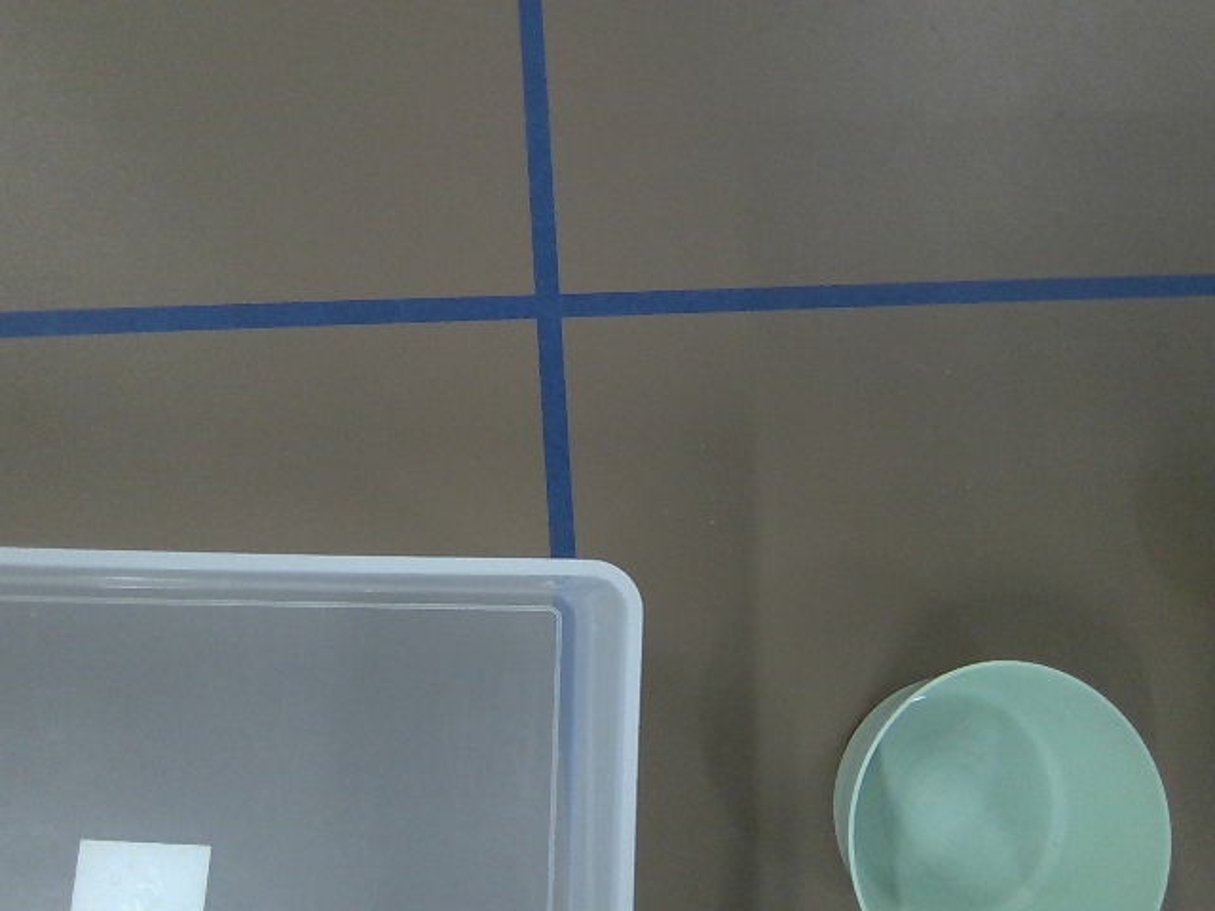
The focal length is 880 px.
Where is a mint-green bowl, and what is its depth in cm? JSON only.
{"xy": [997, 788], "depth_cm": 35.4}
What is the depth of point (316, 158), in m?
0.355
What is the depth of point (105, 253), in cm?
34.1
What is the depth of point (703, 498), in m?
0.355
